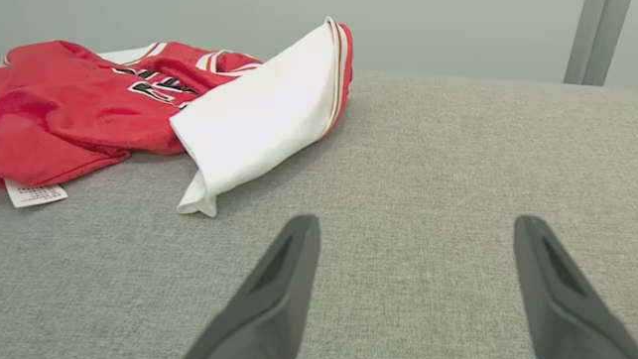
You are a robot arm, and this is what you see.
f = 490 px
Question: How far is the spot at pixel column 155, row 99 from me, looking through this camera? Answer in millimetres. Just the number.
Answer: 341

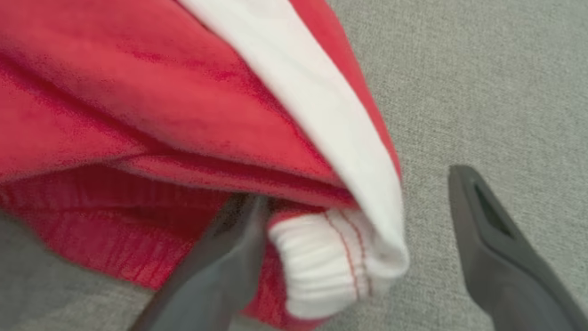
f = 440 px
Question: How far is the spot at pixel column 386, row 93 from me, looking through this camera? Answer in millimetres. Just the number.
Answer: 179

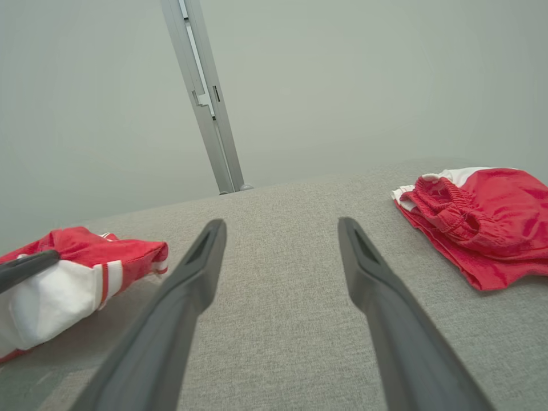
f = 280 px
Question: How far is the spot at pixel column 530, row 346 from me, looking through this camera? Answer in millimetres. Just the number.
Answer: 179

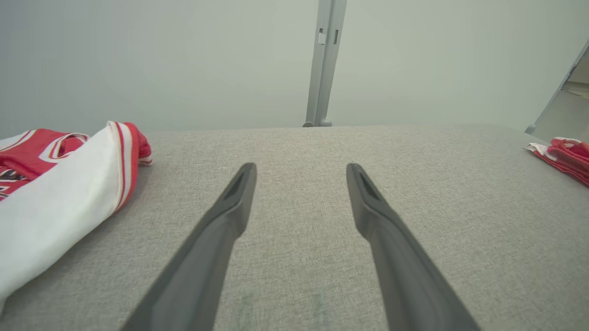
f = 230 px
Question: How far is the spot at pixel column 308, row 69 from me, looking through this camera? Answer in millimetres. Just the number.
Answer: 572

